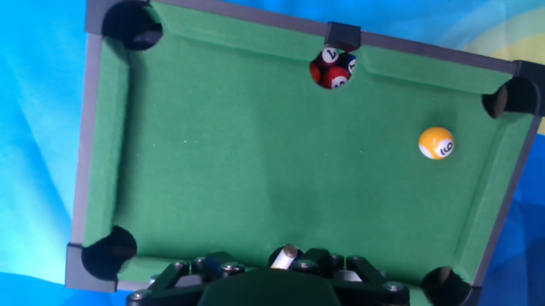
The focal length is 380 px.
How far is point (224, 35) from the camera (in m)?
0.267
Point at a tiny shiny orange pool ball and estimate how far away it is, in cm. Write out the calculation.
Position in the image: (436, 141)
Edge pixels: (436, 127), (436, 159)
Span in the image = 159 − 127 = 32 px
Actual span ≈ 2.5 cm
Distance from the camera = focal length × actual span / span in the image = 380 × 2.5 / 32 = 29.7 cm
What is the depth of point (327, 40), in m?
0.272
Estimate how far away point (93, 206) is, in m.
0.286
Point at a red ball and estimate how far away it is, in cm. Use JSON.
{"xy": [335, 77], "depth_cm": 32.2}
